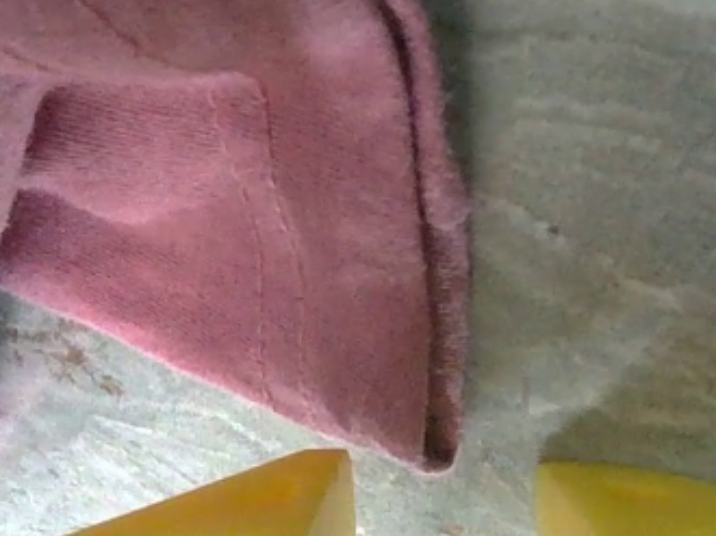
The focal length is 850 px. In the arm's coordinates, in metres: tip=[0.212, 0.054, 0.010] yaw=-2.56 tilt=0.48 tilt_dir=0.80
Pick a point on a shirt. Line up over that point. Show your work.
Shirt: at (380, 337)
Spot straight below the gripper: (463, 469)
Offset right in the picture ≈ -0.005 m
Offset up in the picture ≈ 0.023 m
Picture right, in the arm's axes = (cos(yaw), sin(yaw)) = (cos(-2.56), sin(-2.56)) = (-0.836, -0.549)
Picture up, in the arm's axes = (-sin(yaw), cos(yaw)) = (0.549, -0.836)
Move = offset right × picture right + offset up × picture up = -0.005 × (-0.836, -0.549) + 0.023 × (0.549, -0.836) = (0.017, -0.016) m
Target = tip + move = (0.212, 0.054) + (0.017, -0.016) = (0.229, 0.038) m
Distance to move = √(0.017² + (-0.016)²) = 0.023 m
Lined up already (within 0.02 m)? 0.023 ≥ 0.02, so no
